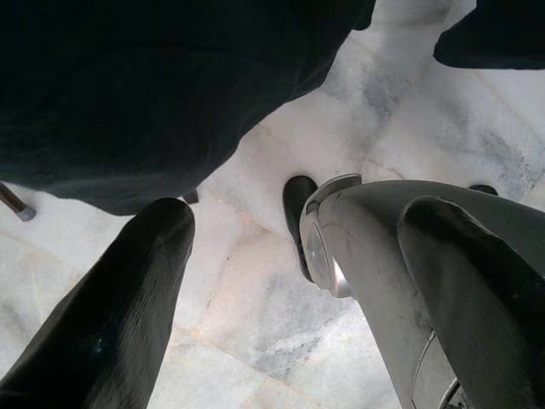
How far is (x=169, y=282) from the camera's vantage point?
8.3 cm

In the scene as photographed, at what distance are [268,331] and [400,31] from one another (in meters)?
0.585

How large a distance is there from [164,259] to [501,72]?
2.335ft

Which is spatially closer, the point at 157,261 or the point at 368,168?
the point at 157,261

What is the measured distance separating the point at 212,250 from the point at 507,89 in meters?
0.597

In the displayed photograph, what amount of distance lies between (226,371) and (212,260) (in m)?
0.220

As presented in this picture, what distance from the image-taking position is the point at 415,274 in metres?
0.097

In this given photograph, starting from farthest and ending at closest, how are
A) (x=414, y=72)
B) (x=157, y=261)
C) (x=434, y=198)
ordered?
(x=414, y=72) → (x=434, y=198) → (x=157, y=261)

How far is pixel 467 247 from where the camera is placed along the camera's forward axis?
7.4 centimetres

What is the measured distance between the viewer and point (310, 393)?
65.0cm

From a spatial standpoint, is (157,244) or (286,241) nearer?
(157,244)

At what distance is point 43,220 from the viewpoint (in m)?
0.614

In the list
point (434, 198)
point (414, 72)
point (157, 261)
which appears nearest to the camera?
point (157, 261)

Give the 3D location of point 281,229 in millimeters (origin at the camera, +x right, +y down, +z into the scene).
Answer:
(14, 43, 616)

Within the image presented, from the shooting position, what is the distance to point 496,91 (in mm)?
596

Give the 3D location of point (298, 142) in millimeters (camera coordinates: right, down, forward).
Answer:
(44, -111, 603)

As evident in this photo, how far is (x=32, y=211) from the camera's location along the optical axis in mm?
606

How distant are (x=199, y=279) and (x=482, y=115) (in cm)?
58.9

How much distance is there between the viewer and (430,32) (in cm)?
58.5

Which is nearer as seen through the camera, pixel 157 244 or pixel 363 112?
pixel 157 244

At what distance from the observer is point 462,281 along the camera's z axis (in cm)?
7.3

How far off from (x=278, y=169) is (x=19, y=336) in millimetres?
584

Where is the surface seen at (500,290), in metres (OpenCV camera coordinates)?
(0.043, 0.016, 0.063)
